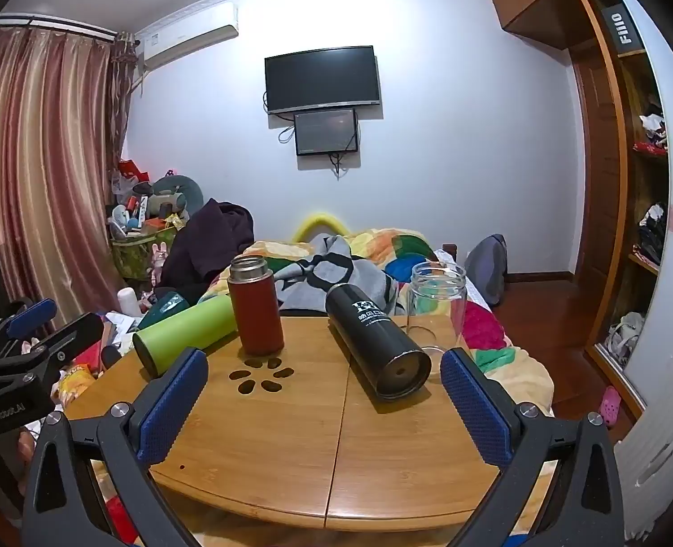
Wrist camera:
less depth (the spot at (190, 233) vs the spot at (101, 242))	The spot at (190, 233).
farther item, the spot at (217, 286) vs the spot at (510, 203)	The spot at (510, 203).
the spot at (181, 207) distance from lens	174 cm.
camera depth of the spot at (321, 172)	180 cm.
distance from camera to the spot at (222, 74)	155 cm.
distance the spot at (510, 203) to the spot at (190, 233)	208 cm.
